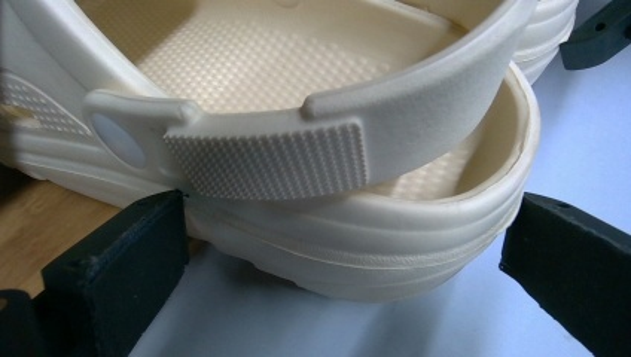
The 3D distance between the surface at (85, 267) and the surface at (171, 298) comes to 7.5 cm.
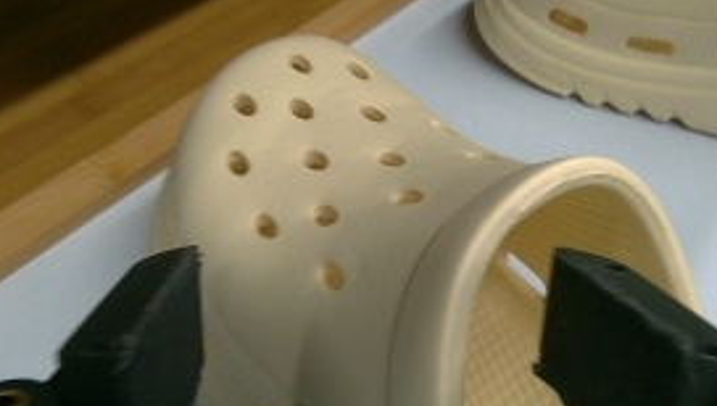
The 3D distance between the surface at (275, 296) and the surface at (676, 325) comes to 9.0 cm.
